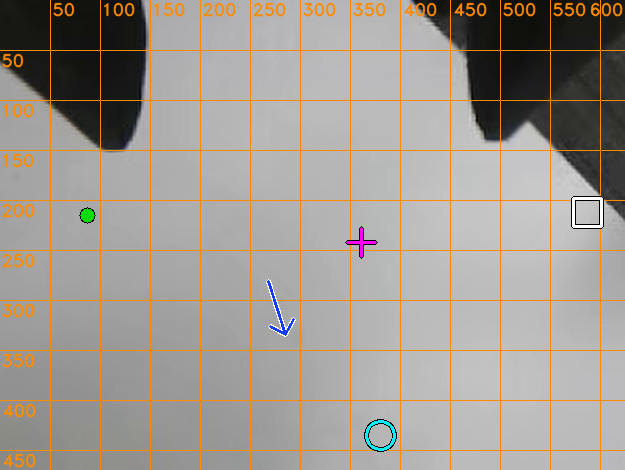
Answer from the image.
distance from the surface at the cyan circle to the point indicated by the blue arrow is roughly 5.0 centimetres
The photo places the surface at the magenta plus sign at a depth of 26.3 centimetres.
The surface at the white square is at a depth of 31.4 centimetres.
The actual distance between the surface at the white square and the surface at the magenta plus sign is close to 10.6 centimetres.
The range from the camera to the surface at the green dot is 21.3 centimetres.
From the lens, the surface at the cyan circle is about 26.3 centimetres away.
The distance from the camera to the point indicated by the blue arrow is 24.7 centimetres.
